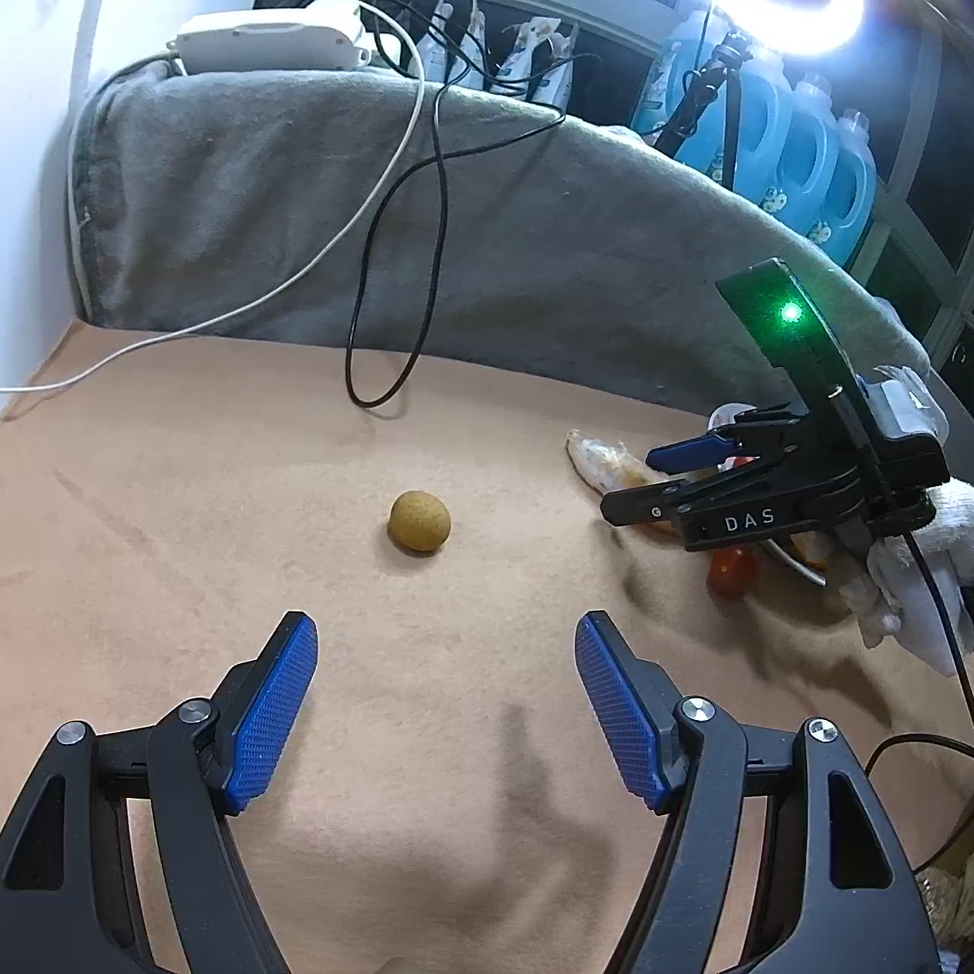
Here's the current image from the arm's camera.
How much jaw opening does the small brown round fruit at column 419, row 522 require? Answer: approx. 2.7 centimetres
